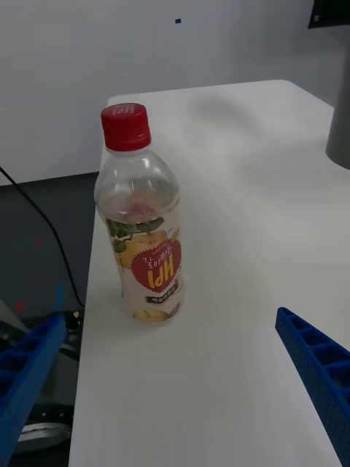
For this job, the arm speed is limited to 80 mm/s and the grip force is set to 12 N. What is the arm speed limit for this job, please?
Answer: The arm speed limit for this job is 80 mm/s.
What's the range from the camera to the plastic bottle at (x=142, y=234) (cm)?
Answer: Approximately 22 cm.
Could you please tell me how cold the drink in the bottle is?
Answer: I'm afraid I can't tell the drink's temperature from a photo.
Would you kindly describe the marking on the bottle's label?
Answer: The label has a red emblem with yellow lettering that reads "HPI".
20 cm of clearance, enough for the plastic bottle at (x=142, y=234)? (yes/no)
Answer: Yes.
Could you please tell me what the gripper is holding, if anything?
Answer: Nothing; the gripper is empty.
